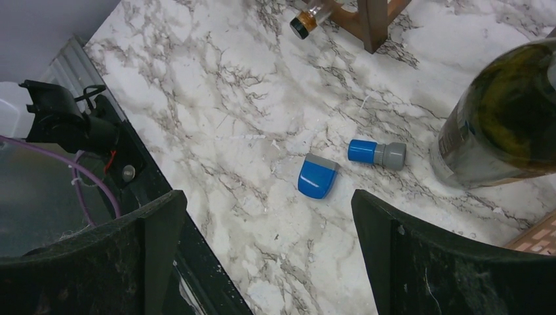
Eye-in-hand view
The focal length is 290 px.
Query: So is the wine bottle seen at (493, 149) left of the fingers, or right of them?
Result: right
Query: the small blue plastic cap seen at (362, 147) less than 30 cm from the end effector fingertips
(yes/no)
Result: Yes.
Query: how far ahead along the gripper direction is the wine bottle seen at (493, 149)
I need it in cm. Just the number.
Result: 3.1
